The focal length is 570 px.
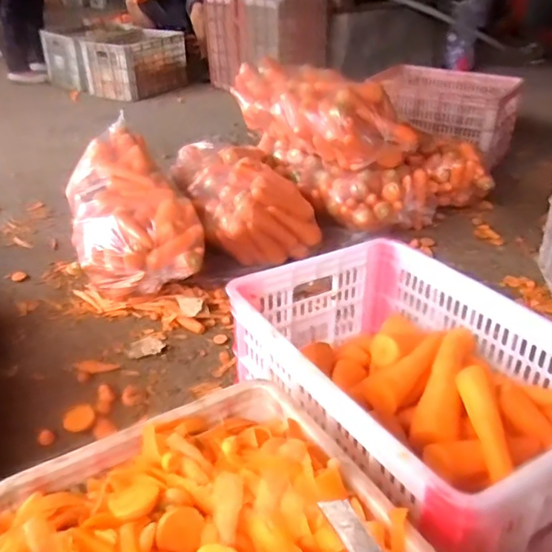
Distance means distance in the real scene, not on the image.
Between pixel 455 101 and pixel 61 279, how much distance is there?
128.4cm

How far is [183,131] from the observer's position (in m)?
2.320

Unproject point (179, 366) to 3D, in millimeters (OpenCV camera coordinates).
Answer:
(-193, 181, 1136)

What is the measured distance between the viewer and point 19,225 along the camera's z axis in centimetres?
162.0

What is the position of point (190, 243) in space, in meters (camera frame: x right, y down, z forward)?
(-0.193, -0.073, 1.283)

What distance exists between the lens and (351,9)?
261.5 centimetres

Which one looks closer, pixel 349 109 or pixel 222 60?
pixel 349 109

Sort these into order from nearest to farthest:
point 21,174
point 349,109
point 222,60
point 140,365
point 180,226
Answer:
point 140,365, point 180,226, point 349,109, point 21,174, point 222,60

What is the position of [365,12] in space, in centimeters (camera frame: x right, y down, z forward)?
(41.2, -121.6, 262.8)

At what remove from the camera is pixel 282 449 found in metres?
0.590

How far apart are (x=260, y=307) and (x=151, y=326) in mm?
414

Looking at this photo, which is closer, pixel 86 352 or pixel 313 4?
pixel 86 352

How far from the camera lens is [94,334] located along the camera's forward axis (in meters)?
1.210

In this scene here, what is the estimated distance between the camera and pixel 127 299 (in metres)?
1.298

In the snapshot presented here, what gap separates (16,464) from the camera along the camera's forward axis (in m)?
0.941

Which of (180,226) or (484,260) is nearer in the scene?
(180,226)

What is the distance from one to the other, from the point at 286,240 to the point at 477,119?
2.664 ft

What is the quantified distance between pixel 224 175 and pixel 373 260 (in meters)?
0.571

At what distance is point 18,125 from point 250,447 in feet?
7.081

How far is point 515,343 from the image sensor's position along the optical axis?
2.771 feet

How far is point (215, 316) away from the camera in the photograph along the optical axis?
1.278 m

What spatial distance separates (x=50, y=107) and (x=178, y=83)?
62.7cm

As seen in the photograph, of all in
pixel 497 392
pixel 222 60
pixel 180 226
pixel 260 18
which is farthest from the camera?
pixel 222 60
